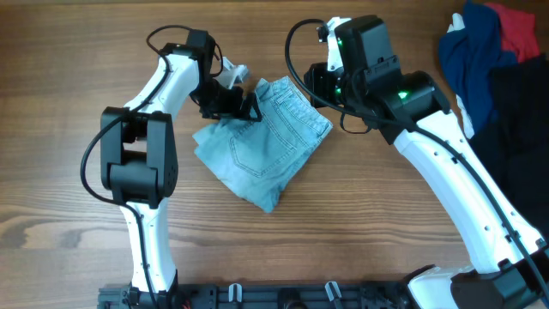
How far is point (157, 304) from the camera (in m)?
0.677
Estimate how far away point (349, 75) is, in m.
0.571
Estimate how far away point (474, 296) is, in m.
0.436
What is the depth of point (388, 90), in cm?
46.8
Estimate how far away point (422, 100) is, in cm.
45.8
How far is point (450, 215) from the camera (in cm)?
45.6
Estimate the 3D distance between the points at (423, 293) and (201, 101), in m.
0.548
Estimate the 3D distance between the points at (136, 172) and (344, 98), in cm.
31.7
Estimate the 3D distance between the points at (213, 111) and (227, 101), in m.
0.041
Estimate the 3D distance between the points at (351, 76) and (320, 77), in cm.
6.0
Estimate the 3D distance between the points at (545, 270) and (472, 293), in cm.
8.2
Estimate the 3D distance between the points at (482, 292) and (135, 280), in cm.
51.8
